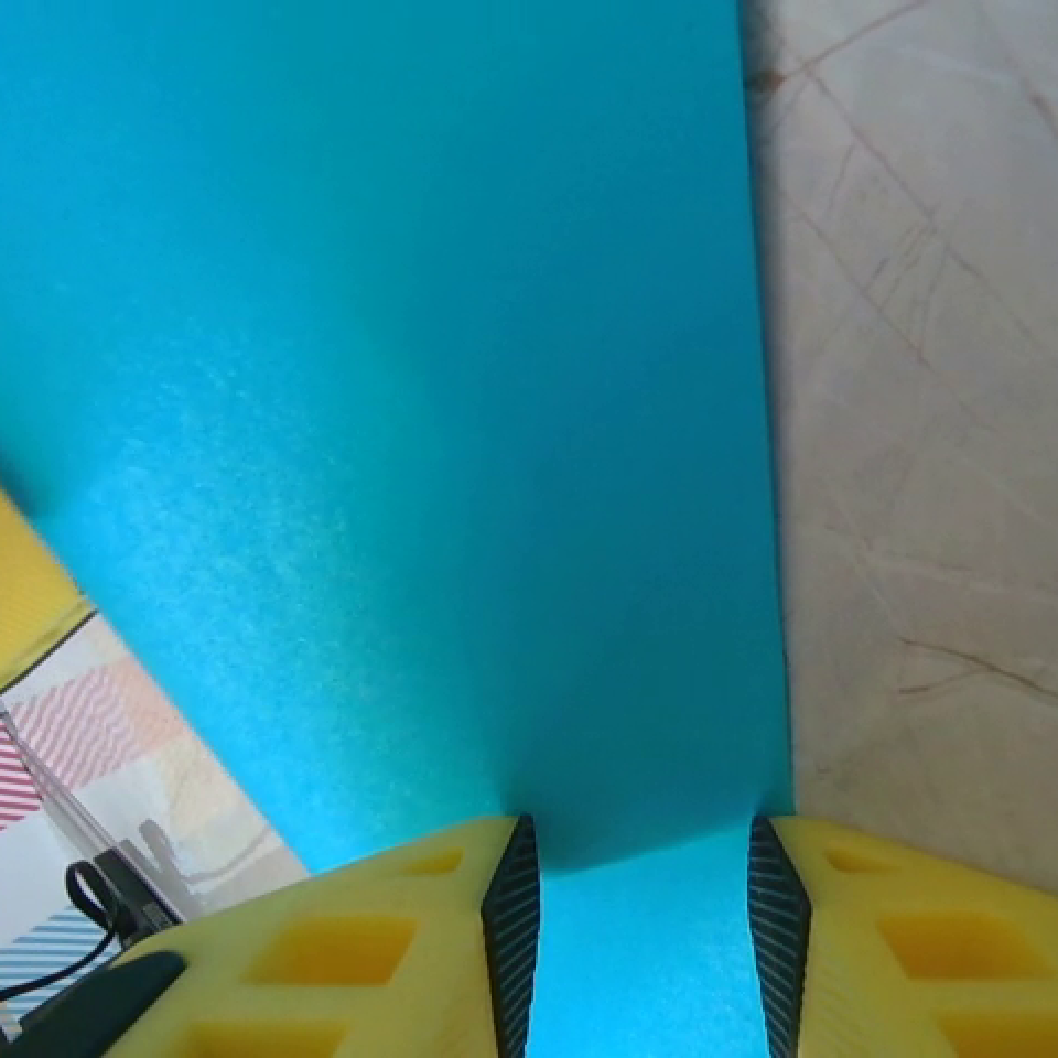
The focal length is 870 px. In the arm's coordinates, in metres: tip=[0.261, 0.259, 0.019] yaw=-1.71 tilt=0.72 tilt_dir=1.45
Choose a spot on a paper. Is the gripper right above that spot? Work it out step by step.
Paper: pixel (378, 397)
Spot straight below the gripper: (665, 839)
Offset right in the picture ≈ -0.023 m
Offset up in the picture ≈ 0.048 m
Picture right, in the arm's axes = (cos(yaw), sin(yaw)) = (cos(-1.71), sin(-1.71)) = (-0.139, -0.990)
Picture up, in the arm's axes = (-sin(yaw), cos(yaw)) = (0.990, -0.139)
Move = offset right × picture right + offset up × picture up = -0.023 × (-0.139, -0.990) + 0.048 × (0.990, -0.139) = (0.051, 0.016) m
New position = tip + move = (0.261, 0.259) + (0.051, 0.016) = (0.312, 0.275) m
Length of the move = √(0.051² + 0.016²) = 0.053 m
Lined up (within 0.02 m)? 0.053 ≥ 0.02, so no
